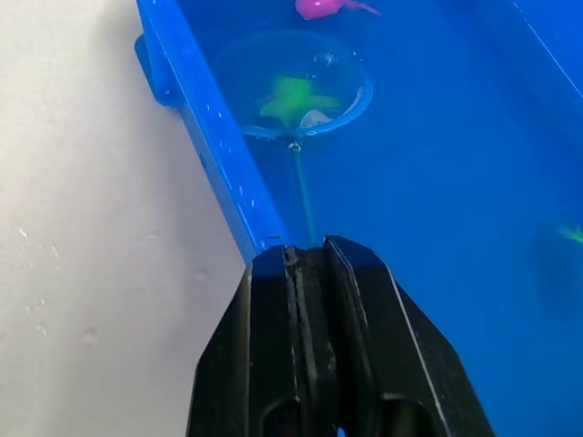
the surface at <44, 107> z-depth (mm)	215
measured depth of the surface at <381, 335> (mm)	62
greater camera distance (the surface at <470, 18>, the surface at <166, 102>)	surface at <470, 18>
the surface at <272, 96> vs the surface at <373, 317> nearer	surface at <373, 317>
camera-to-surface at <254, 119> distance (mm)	199
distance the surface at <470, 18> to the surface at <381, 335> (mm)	239
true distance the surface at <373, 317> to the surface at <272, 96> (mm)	155
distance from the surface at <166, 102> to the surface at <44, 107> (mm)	63
